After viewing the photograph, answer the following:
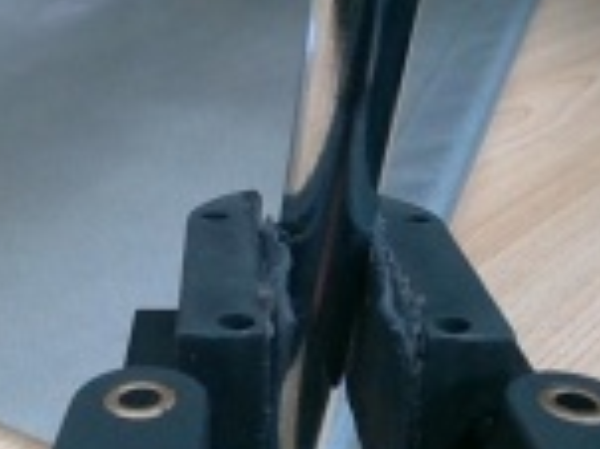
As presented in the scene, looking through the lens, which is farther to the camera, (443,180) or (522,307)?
(443,180)

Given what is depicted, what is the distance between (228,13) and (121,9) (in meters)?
0.046

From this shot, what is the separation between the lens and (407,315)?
83 millimetres

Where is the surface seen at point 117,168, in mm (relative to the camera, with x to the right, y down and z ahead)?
(-57, -17, 262)

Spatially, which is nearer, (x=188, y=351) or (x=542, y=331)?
(x=188, y=351)

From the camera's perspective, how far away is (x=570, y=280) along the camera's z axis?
0.820 ft

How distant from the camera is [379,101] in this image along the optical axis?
3.21 inches

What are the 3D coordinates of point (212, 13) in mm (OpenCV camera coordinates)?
(-38, -90, 367)

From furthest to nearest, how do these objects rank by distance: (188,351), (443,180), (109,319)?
(443,180) > (109,319) > (188,351)

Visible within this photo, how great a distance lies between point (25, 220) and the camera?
235 mm

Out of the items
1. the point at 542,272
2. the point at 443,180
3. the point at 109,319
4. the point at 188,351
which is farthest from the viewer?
the point at 443,180

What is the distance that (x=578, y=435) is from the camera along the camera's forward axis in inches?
2.71

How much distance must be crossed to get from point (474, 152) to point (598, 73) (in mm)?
101

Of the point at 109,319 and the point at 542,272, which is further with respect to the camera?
the point at 542,272

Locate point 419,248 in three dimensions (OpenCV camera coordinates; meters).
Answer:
(0.012, 0.003, 0.093)

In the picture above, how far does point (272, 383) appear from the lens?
80mm

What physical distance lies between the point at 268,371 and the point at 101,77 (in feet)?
0.815

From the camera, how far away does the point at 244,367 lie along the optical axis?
0.256 feet

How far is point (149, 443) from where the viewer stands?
0.066m

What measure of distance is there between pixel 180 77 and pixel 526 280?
0.477 ft

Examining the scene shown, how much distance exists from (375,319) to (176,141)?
0.657 feet

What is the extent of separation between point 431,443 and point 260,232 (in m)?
0.031

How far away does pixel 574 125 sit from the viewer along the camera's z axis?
328mm
